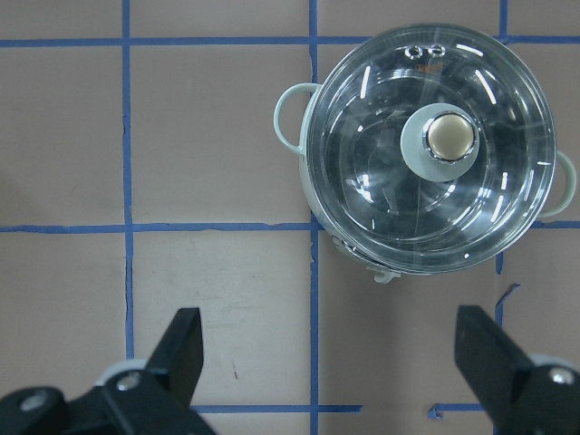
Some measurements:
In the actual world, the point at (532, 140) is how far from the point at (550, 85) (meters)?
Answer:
0.183
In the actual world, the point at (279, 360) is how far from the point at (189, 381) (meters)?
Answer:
0.439
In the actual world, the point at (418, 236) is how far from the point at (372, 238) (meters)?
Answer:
0.080
